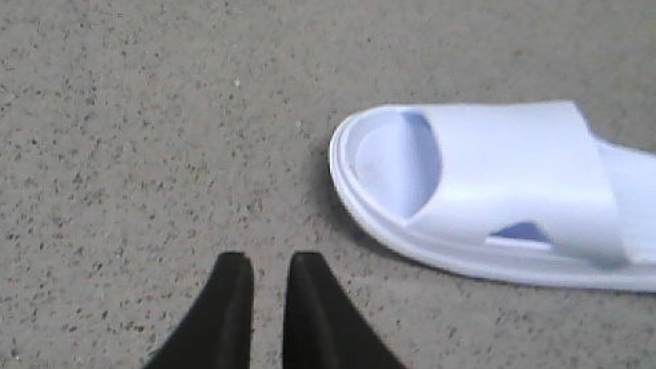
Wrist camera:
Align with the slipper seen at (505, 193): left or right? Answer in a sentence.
Pretty sure it's right.
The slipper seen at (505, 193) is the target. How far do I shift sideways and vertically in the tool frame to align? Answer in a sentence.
Go 109 millimetres to the right and 69 millimetres down.
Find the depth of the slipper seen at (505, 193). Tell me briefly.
About 303 millimetres from the camera.
